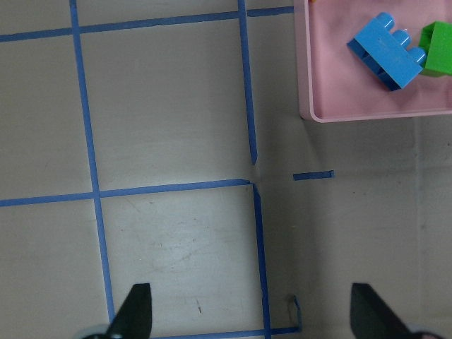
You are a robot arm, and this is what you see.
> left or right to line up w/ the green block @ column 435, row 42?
right
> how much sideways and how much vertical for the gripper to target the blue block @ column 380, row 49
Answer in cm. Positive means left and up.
-18.6, +18.6
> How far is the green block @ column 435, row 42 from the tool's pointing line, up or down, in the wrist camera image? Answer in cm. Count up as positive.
+19.6
